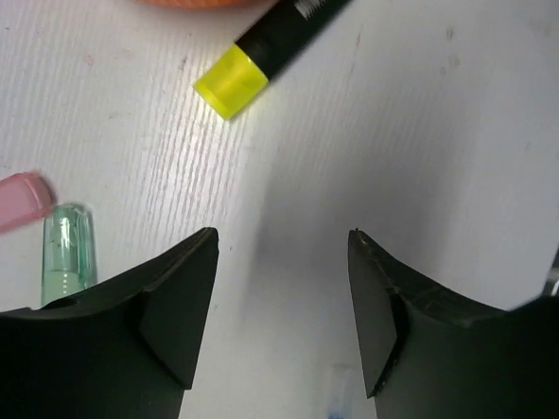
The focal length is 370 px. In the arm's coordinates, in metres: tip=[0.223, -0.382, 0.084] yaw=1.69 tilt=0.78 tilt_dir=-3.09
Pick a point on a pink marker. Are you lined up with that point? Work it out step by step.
Pink marker: at (23, 202)
Spot straight below the gripper: (278, 211)
Offset right in the image ≈ -0.141 m
Offset up in the image ≈ 0.006 m
Image right, in the arm's axes = (cos(yaw), sin(yaw)) = (cos(1.69), sin(1.69)) = (-0.119, 0.993)
Image up, in the arm's axes = (-sin(yaw), cos(yaw)) = (-0.993, -0.119)
Move = offset right × image right + offset up × image up = -0.141 × (-0.119, 0.993) + 0.006 × (-0.993, -0.119) = (0.011, -0.141) m
Target = tip + move = (0.223, -0.382) + (0.011, -0.141) = (0.234, -0.523) m
Length of the move = √(0.011² + (-0.141)²) = 0.141 m
Lined up (within 0.02 m)? 0.141 ≥ 0.02, so no
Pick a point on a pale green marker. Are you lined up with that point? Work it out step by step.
Pale green marker: at (68, 250)
Spot straight below the gripper: (278, 211)
Offset right in the image ≈ -0.119 m
Offset up in the image ≈ -0.021 m
Image right, in the arm's axes = (cos(yaw), sin(yaw)) = (cos(1.69), sin(1.69)) = (-0.119, 0.993)
Image up, in the arm's axes = (-sin(yaw), cos(yaw)) = (-0.993, -0.119)
Move = offset right × image right + offset up × image up = -0.119 × (-0.119, 0.993) + (-0.021) × (-0.993, -0.119) = (0.035, -0.116) m
Target = tip + move = (0.223, -0.382) + (0.035, -0.116) = (0.258, -0.498) m
Length of the move = √(0.035² + (-0.116)²) = 0.121 m
Lined up (within 0.02 m)? 0.121 ≥ 0.02, so no
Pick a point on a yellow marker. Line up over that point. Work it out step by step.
Yellow marker: at (278, 42)
Spot straight below the gripper: (278, 211)
Offset right in the image ≈ 0.000 m
Offset up in the image ≈ 0.091 m
Image right, in the arm's axes = (cos(yaw), sin(yaw)) = (cos(1.69), sin(1.69)) = (-0.119, 0.993)
Image up, in the arm's axes = (-sin(yaw), cos(yaw)) = (-0.993, -0.119)
Move = offset right × image right + offset up × image up = 0.000 × (-0.119, 0.993) + 0.091 × (-0.993, -0.119) = (-0.090, -0.011) m
Target = tip + move = (0.223, -0.382) + (-0.090, -0.011) = (0.133, -0.393) m
Length of the move = √((-0.090)² + (-0.011)²) = 0.091 m
Lined up to begin with (within 0.02 m)? 0.091 ≥ 0.02, so no
